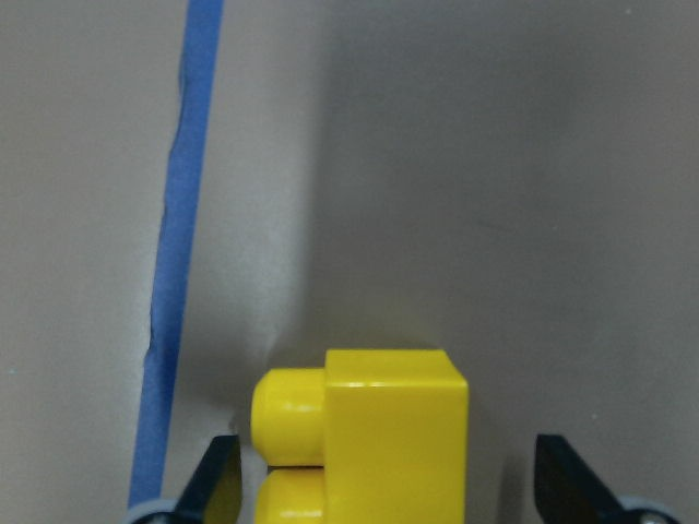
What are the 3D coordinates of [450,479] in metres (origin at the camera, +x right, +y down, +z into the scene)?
(0.026, 0.057, 0.134)

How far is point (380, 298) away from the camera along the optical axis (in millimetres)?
160

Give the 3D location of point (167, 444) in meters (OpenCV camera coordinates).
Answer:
(-0.059, 0.058, 0.162)

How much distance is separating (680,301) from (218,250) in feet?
0.49

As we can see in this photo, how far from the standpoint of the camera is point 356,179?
155 millimetres

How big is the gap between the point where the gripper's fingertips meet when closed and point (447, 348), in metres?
0.04

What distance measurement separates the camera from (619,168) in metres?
0.16

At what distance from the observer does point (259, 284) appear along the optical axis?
0.16m

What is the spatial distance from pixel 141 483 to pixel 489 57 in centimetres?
17.3

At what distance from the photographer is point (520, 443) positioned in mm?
167

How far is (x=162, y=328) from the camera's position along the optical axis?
158mm

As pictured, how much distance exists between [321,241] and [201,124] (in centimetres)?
5.0

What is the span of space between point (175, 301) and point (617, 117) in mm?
148

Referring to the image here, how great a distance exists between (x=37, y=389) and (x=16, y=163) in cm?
7.0

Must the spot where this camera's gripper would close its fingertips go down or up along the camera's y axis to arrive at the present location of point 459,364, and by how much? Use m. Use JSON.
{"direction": "up", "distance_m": 0.025}

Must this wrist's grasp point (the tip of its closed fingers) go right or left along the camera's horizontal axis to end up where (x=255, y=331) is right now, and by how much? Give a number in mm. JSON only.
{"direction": "left", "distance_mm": 43}

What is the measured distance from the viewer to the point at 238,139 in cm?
15.3

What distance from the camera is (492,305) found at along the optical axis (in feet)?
0.53

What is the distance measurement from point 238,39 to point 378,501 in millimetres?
136

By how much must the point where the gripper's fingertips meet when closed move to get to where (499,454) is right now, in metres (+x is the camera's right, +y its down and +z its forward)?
(0.036, 0.005, 0.007)

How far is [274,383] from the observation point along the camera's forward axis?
140 millimetres

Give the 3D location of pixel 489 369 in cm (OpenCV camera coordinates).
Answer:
(4.4, 3.4, 16.3)
